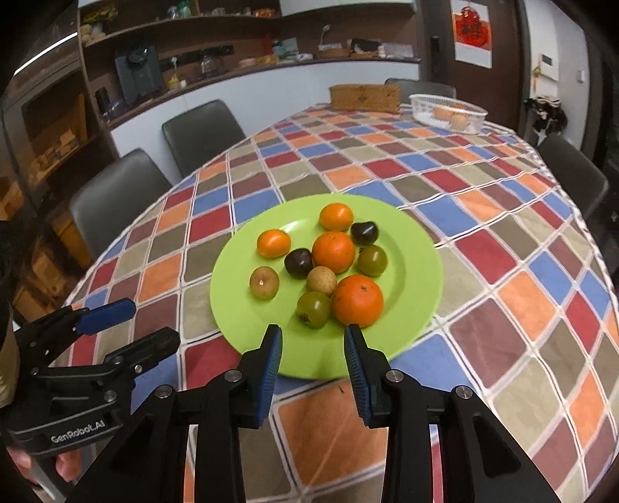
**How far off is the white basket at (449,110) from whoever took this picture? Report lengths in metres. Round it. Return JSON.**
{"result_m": 0.47}

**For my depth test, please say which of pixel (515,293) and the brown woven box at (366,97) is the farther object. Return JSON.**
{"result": "brown woven box at (366,97)"}

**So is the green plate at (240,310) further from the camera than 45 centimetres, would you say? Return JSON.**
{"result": false}

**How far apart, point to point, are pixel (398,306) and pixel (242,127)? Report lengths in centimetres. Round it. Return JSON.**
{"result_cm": 136}

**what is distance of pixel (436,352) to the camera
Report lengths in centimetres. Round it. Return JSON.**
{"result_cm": 16}

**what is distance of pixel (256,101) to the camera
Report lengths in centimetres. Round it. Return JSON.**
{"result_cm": 116}

